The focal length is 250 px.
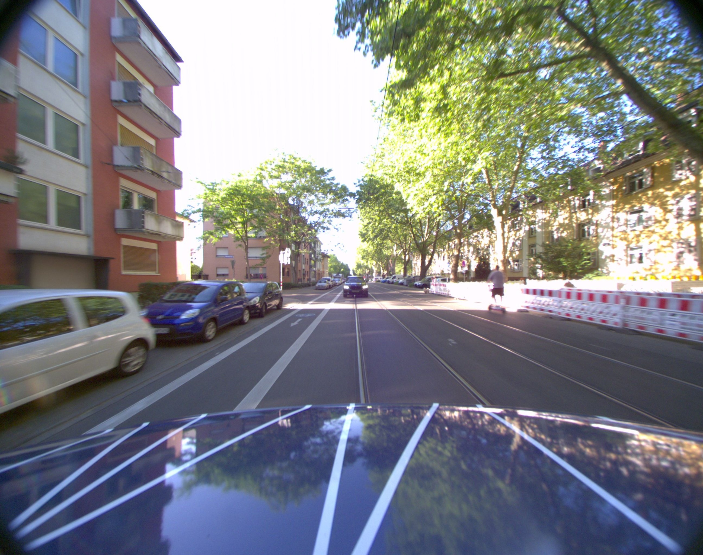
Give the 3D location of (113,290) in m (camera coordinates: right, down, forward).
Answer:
(-10.38, 0.42, 10.71)

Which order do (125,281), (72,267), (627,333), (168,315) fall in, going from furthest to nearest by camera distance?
(125,281) → (72,267) → (627,333) → (168,315)

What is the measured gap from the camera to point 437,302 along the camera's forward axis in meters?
16.1

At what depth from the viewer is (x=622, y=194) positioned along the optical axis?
2045 cm

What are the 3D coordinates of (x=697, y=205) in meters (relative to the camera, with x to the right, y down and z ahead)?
(22.25, -4.83, 15.96)

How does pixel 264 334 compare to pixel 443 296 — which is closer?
pixel 264 334

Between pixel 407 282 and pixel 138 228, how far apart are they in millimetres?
38423

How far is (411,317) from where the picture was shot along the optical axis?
10268 mm

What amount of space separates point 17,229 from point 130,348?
26.8 feet

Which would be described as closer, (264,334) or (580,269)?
(264,334)

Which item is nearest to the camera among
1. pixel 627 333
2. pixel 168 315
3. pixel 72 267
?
pixel 168 315

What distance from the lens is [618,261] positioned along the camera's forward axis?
2069 cm

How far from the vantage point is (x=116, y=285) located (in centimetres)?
1081

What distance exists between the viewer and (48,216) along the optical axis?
9900 mm

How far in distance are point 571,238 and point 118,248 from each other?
1441 inches

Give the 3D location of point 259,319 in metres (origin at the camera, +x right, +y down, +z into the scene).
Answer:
(-3.75, 1.59, 9.96)

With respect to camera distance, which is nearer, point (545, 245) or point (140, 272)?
point (140, 272)

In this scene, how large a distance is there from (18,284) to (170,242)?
6.10 m

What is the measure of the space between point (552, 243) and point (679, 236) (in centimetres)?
1155

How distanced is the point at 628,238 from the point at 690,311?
21249 millimetres

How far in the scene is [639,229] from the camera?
63.4 feet

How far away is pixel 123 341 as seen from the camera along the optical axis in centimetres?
402

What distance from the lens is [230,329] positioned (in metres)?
8.28
